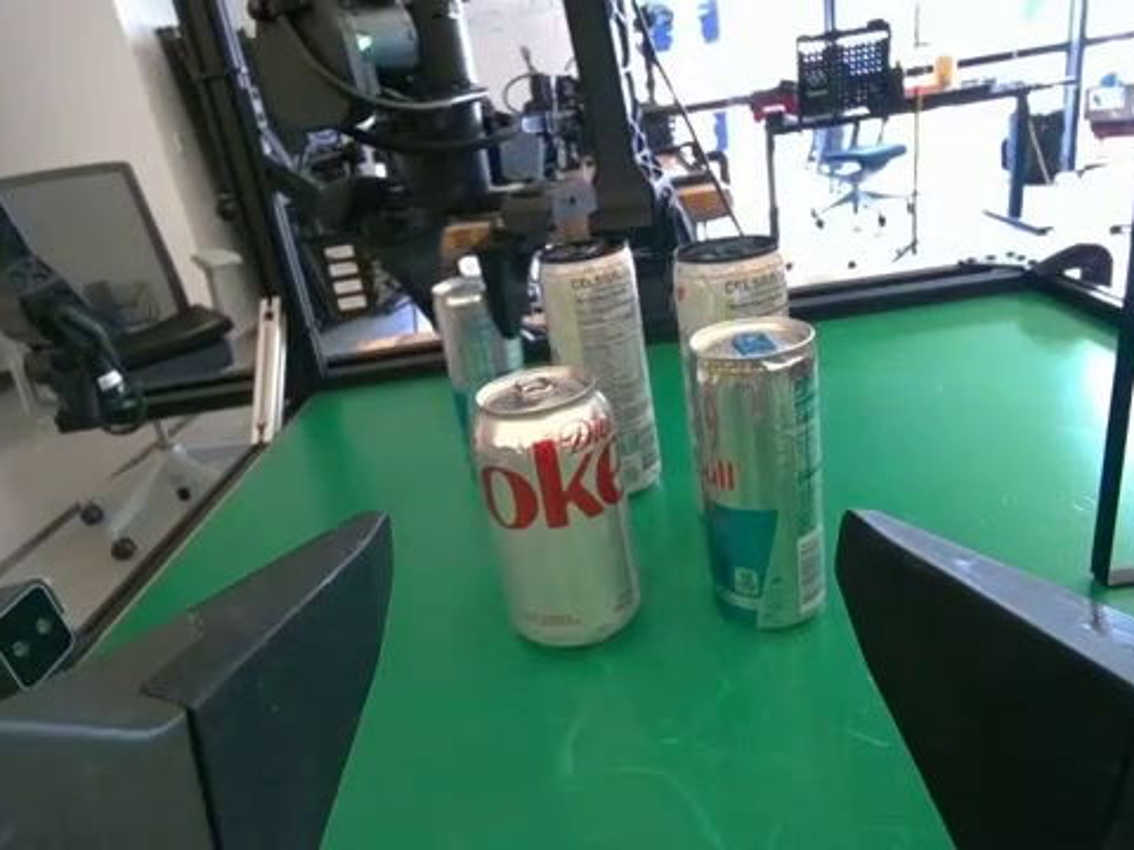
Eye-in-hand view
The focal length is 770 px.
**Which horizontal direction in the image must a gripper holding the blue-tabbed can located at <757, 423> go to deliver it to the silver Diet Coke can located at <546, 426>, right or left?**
left

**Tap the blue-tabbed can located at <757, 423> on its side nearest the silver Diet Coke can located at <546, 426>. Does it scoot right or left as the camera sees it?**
right

